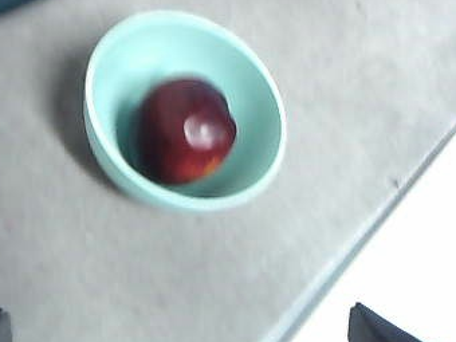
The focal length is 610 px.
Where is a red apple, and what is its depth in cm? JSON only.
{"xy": [185, 122], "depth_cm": 32.9}
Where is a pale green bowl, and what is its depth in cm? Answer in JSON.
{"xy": [154, 47], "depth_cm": 37.2}
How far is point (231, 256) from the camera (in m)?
0.37
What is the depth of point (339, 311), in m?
0.39
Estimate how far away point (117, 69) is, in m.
0.36
